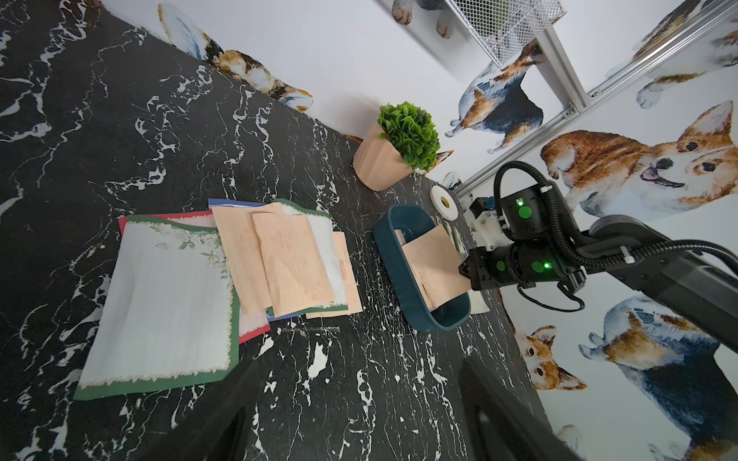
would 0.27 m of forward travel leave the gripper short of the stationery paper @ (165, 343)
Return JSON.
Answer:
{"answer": false}
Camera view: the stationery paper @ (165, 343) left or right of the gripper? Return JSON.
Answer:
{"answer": "left"}
